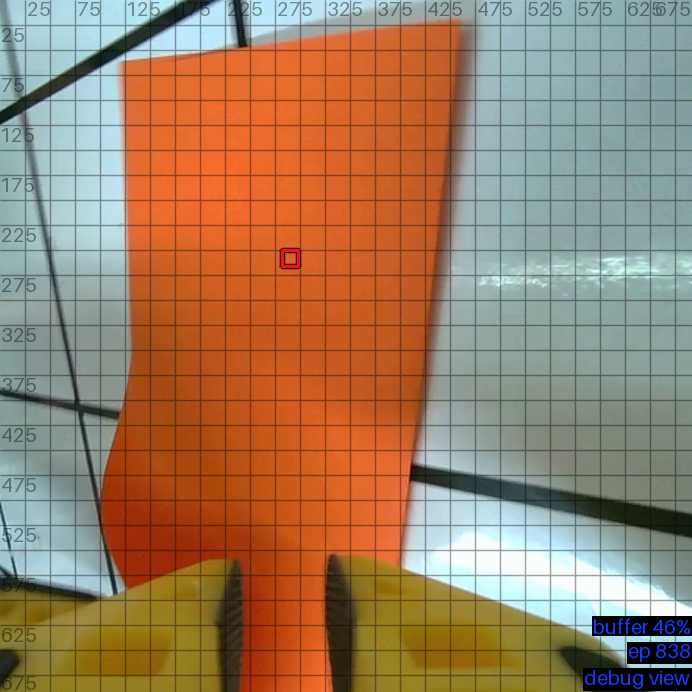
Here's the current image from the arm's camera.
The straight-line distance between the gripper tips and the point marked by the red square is 6.6 cm.
